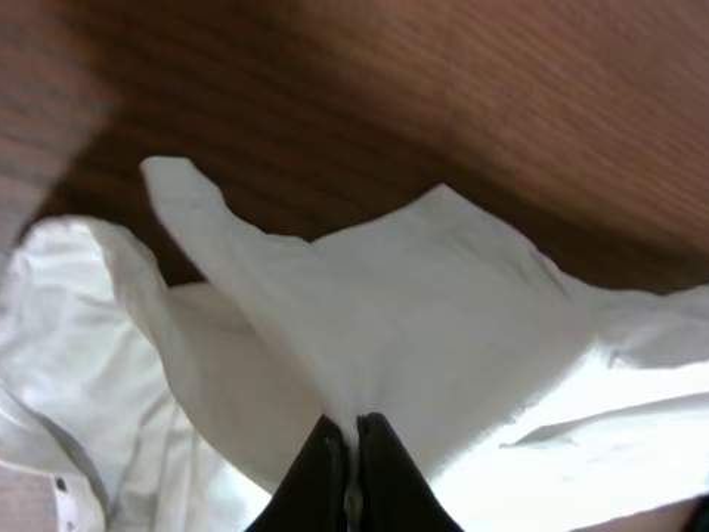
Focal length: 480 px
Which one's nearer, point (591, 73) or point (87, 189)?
point (87, 189)
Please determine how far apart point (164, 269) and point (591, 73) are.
24.8 centimeters
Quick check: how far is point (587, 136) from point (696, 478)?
44.0 centimeters
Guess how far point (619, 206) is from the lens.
31.8 centimeters
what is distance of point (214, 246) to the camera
19.3 centimeters
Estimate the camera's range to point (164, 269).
20.0 centimeters
